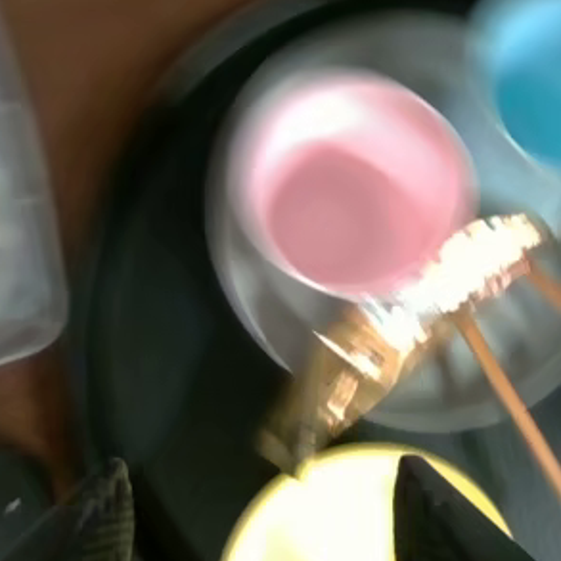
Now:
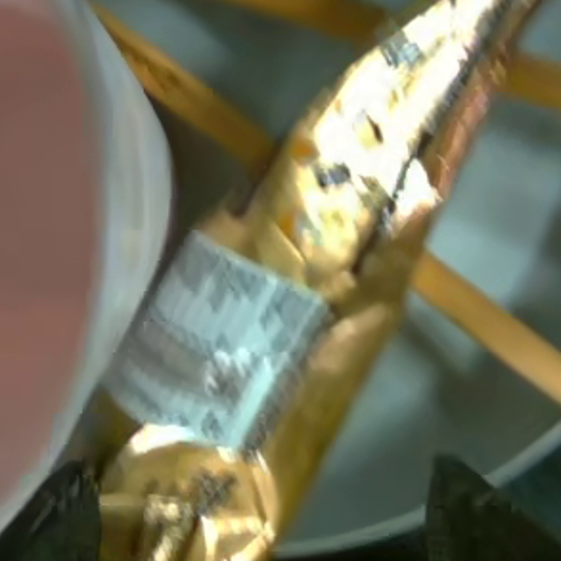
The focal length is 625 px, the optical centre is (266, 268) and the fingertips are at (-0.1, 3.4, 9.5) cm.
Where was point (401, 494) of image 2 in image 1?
[418, 420]
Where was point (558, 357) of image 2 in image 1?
[510, 388]
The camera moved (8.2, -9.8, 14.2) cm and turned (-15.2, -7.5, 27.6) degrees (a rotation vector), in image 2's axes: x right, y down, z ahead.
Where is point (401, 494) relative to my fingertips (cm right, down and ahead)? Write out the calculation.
Match in image 1: (418, 420)
Lens distortion: small
Corrected for the turn = (418, 420) rotated by (15.2, 7.5, -27.6) degrees = (519, 150)
Parallax in y = 150 - 494 = -344 px
Pixels from centre = 150 - 268 = -118 px
Depth = (focal length * move down - pixels from centre * move ahead) / parallax = (625 * (-9.8) - (-118) * 14.2) / (-344) = (-6125 - (-1675.6)) / (-344) = -4449.4 / (-344) = 12.9 cm
Right of the camera = (x - centre x) * depth / focal length = (401 - 266) * 12.9 / 625 = 2.8 cm
Down from the camera = (y - centre y) * depth / focal length = (494 - 268) * 12.9 / 625 = 4.7 cm
Offset = (right, down, depth) - fingertips = (2.8, 4.7, 12.9) - (-0.1, 3.4, 9.5) = (2.9, 1.3, 3.4) cm
Between the fingers? no
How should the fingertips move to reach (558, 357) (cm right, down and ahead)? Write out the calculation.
Match in image 1: (510, 388)
Lens distortion: small
Corrected for the turn = (510, 388) rotated by (15.2, 7.5, -27.6) degrees = (600, 73)
Parallax in y = 73 - 357 = -284 px
Pixels from centre = 73 - 268 = -195 px
Depth = (focal length * move down - pixels from centre * move ahead) / parallax = (625 * (-9.8) - (-195) * 14.2) / (-284) = (-6125 - (-2769)) / (-284) = -3356 / (-284) = 11.8 cm
Right of the camera = (x - centre x) * depth / focal length = (558 - 266) * 11.8 / 625 = 5.5 cm
Down from the camera = (y - centre y) * depth / focal length = (357 - 268) * 11.8 / 625 = 1.7 cm
Offset = (right, down, depth) - fingertips = (5.5, 1.7, 11.8) - (-0.1, 3.4, 9.5) = (5.6, -1.7, 2.3) cm
Between the fingers? no
